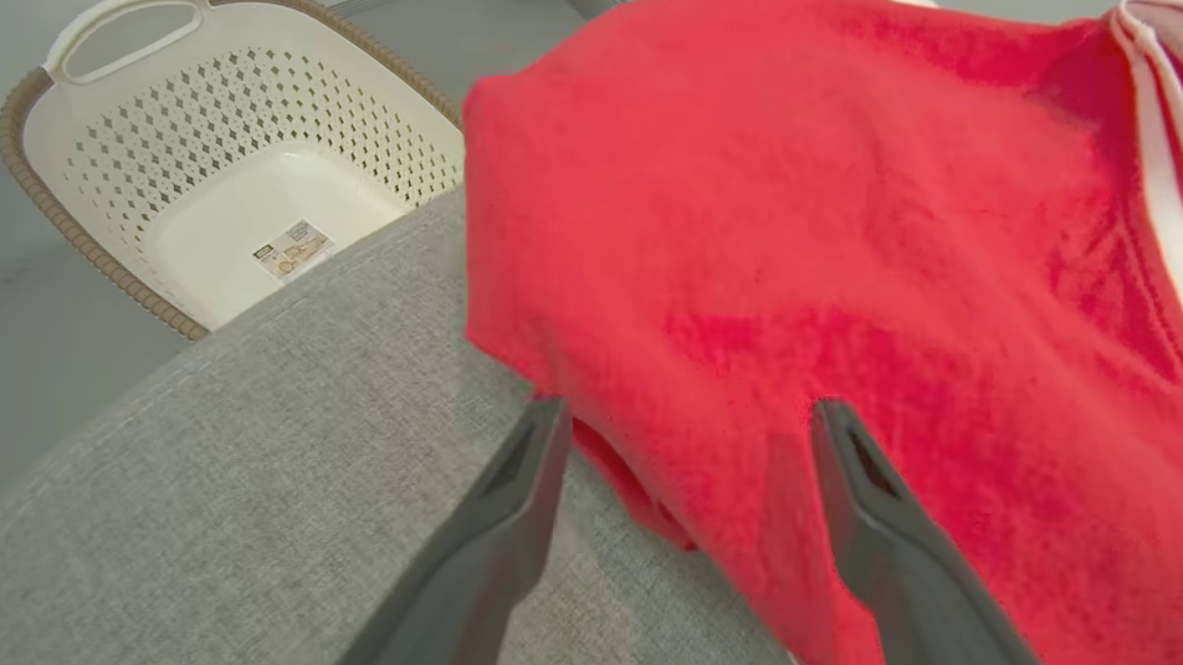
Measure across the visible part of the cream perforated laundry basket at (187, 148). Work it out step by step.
True span ≈ 25.0 cm
Edges: (56, 226), (371, 39)
Span in the image = √((371 - 56)² + (226 - 39)²) = 366 px
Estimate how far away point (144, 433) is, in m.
0.16
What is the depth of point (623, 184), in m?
0.14
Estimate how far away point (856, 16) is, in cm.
18.8
